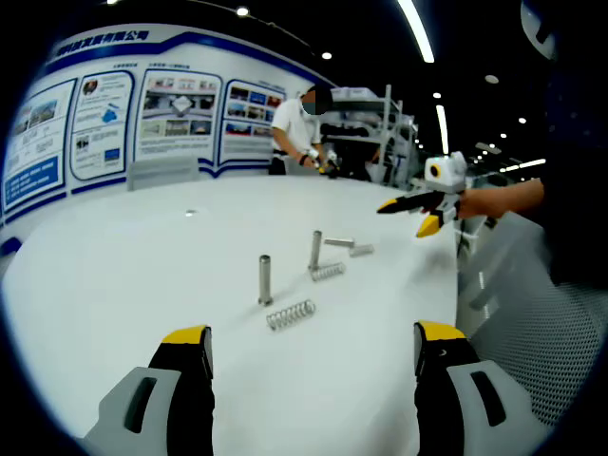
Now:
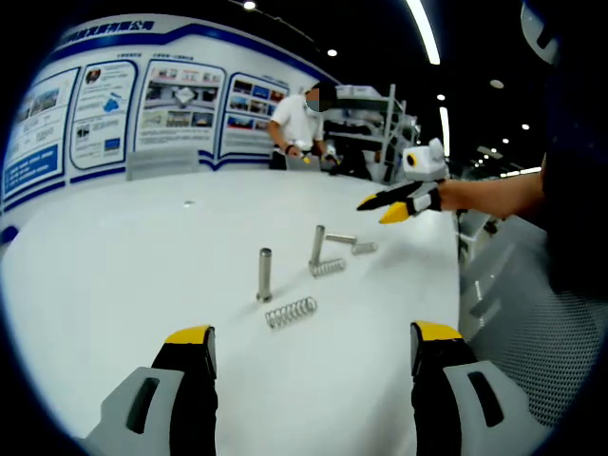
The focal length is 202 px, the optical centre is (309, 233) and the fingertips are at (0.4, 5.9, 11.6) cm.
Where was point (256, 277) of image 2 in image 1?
[257, 283]
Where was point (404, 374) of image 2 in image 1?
[406, 374]
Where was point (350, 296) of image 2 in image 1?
[348, 298]
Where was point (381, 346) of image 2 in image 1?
[379, 345]
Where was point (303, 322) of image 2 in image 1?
[302, 324]
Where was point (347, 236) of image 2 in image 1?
[345, 239]
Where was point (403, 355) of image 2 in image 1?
[405, 355]
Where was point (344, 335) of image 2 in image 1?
[342, 335]
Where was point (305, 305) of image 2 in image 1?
[304, 308]
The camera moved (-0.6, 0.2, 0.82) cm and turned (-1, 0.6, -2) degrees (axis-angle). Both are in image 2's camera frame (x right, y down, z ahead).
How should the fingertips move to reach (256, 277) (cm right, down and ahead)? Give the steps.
Match in image 1: (257, 283)
Lens distortion: small
Corrected for the turn = (257, 283) rotated by (1, -0.6, 2) degrees = (253, 278)
Parallax in x = 253 - 256 = -3 px, too small to triangulate
Depth ≈ 23.5 cm
Right of the camera ≈ -6.4 cm
Down from the camera ≈ 5.4 cm
Offset = (right, down, depth) - fingertips = (-6.4, 5.4, 23.5) - (0.4, 5.9, 11.6) = (-6.8, -0.5, 11.9) cm
Is that point where the fingertips would close? no
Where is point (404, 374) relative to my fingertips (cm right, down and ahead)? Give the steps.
Match in image 1: (406, 374)
Lens distortion: too large to triangulate
Depth ≈ 12.9 cm
Right of the camera ≈ 8.2 cm
Down from the camera ≈ 12.3 cm
Offset = (right, down, depth) - fingertips = (8.2, 12.3, 12.9) - (0.4, 5.9, 11.6) = (7.8, 6.4, 1.3) cm
Is that point where the fingertips would close? no
